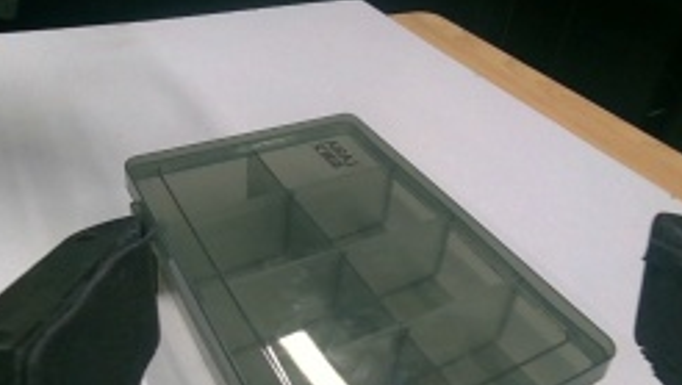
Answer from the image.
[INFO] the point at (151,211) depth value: 0.27 m
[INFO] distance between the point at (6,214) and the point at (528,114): 0.37 m
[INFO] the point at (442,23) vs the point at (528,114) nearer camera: The point at (528,114)
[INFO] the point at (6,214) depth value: 0.32 m
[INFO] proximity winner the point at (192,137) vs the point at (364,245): The point at (364,245)
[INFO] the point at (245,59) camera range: 0.51 m
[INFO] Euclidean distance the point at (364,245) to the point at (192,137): 0.19 m
